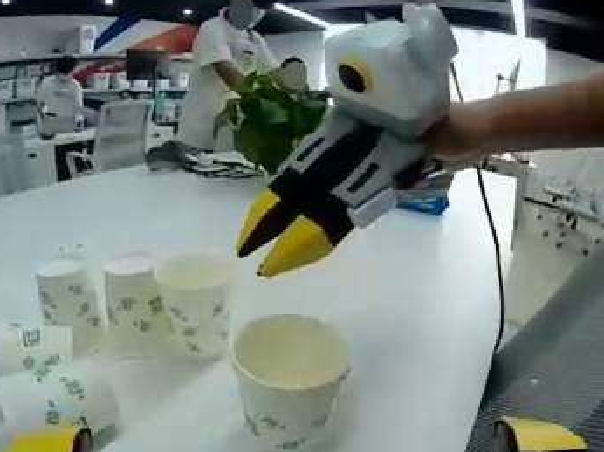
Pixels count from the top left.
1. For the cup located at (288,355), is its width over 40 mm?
yes
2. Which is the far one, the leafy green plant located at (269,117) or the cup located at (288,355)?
The leafy green plant is more distant.
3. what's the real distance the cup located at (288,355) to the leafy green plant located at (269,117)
Around 27.2 in, point to point.
